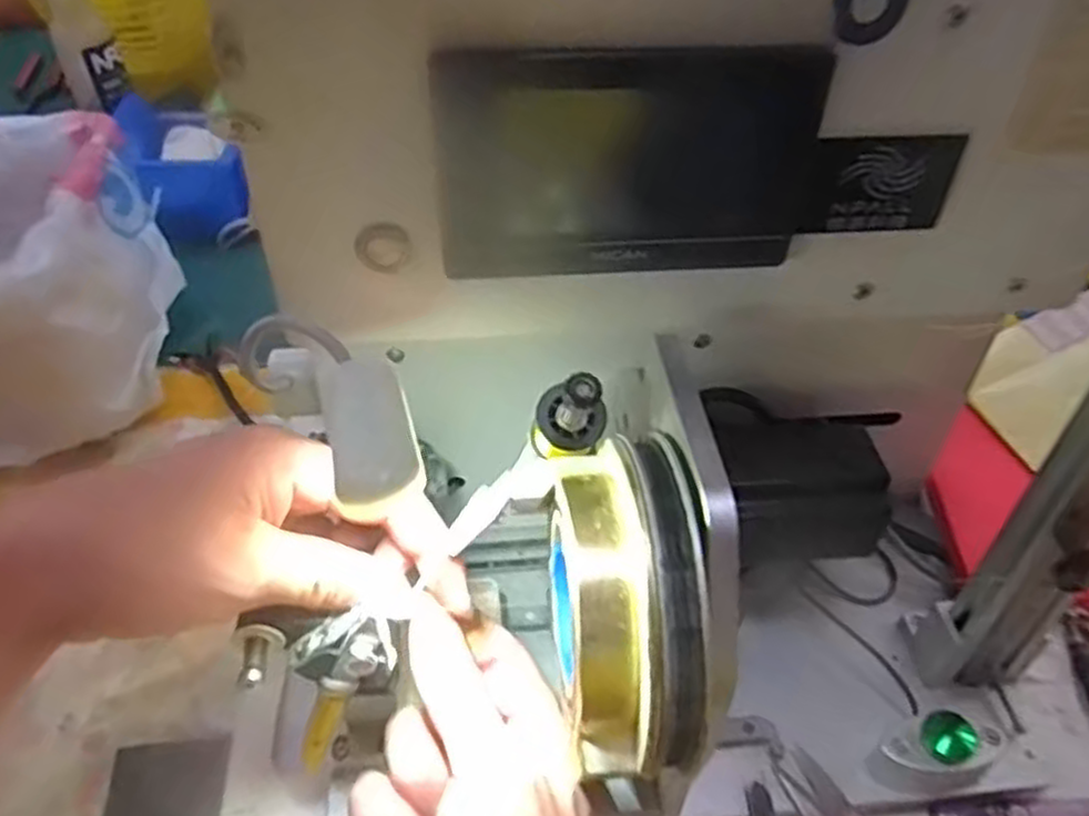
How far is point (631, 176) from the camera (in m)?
0.296
